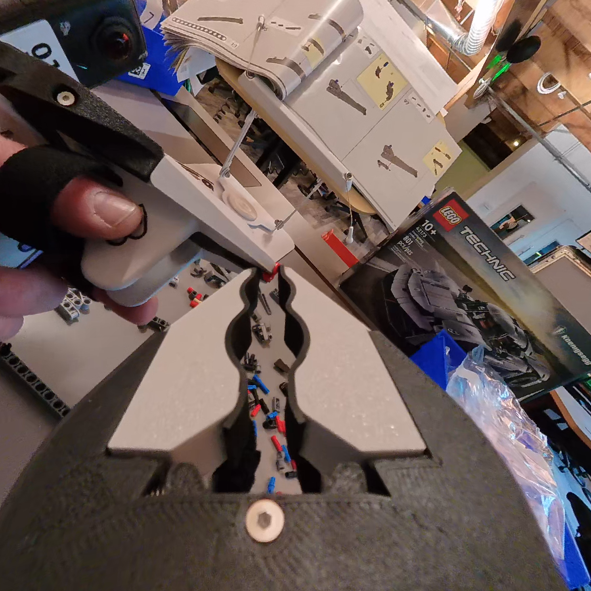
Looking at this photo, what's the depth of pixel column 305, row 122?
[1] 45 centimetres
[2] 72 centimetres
[1] 45 centimetres
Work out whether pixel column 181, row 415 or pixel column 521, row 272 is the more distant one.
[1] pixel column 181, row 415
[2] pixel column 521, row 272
[2] pixel column 521, row 272
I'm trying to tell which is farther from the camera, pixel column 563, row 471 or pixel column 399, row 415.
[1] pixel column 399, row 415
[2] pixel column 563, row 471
[2] pixel column 563, row 471
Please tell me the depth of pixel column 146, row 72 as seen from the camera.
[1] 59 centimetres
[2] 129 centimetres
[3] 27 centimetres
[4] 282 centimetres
[1] 59 centimetres
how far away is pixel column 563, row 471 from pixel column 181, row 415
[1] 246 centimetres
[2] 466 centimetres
[2] 466 centimetres
